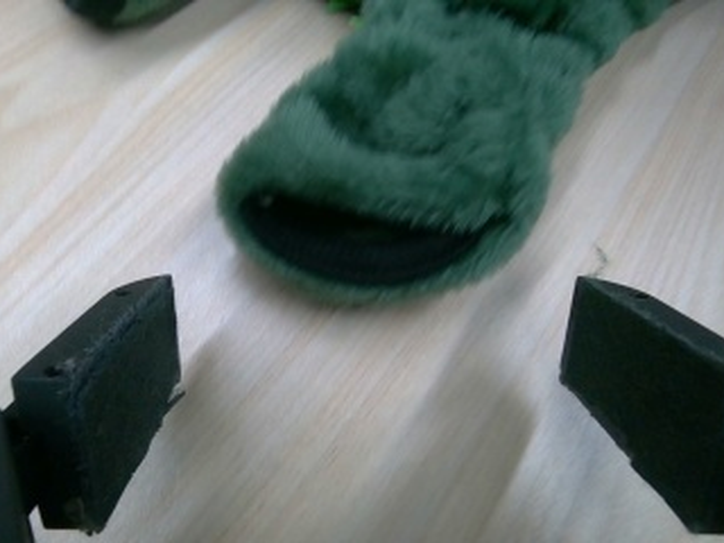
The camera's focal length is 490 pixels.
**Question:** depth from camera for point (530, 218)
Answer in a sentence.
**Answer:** In camera coordinates, point (530, 218) has a depth of 4.0 inches.

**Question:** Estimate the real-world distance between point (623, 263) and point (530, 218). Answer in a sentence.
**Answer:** Going straight from point (623, 263) to point (530, 218) covers 1.8 inches.

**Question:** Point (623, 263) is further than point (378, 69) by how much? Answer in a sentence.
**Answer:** Compared with point (378, 69), point (623, 263) is farther from the lens by 1.1 inches.

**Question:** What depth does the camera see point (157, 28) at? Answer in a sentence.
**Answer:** The image puts point (157, 28) at a depth of 5.7 inches.

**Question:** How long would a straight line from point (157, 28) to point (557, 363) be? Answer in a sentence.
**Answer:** The estimated distance from point (557, 363) to point (157, 28) is 5.8 inches.

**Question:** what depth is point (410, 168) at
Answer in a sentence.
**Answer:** The distance from the camera to point (410, 168) is 3.9 inches.

